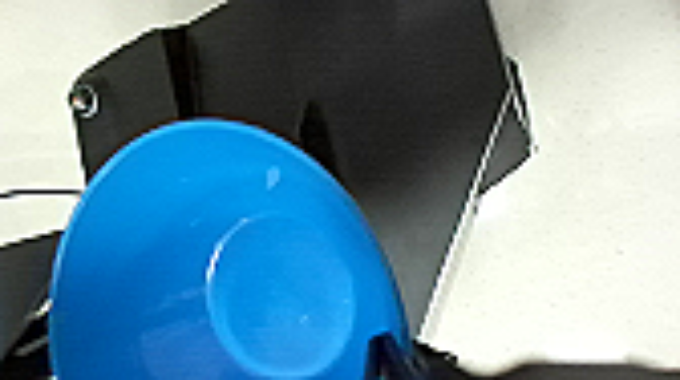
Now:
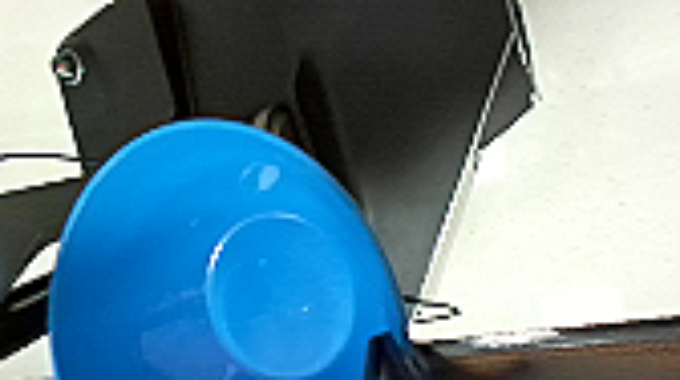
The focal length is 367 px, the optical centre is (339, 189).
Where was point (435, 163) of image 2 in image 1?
[435, 207]
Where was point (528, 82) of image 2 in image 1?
[524, 135]
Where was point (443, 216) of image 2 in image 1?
[443, 257]
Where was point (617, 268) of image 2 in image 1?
[618, 317]
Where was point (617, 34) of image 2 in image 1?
[610, 88]
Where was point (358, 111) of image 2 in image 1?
[361, 154]
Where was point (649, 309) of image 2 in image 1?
[652, 361]
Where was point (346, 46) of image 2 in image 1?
[352, 92]
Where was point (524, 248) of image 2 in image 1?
[523, 293]
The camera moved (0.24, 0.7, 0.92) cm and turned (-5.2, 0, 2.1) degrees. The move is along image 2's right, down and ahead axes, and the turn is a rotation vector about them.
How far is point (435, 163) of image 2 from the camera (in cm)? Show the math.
Match in image 1: (435, 207)
Lens distortion: small
With the camera's turn undone = (435, 207) rotated by (5.2, 0, -2.1) degrees = (435, 170)
Parallax in y = 170 − 163 = 7 px, too small to triangulate
Depth by eye ≈ 38.3 cm
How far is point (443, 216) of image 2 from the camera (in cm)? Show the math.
Match in image 1: (443, 257)
Lens distortion: small
With the camera's turn undone = (443, 257) rotated by (5.2, 0, -2.1) degrees = (444, 219)
Parallax in y = 219 − 216 = 3 px, too small to triangulate
Depth by eye ≈ 38.7 cm
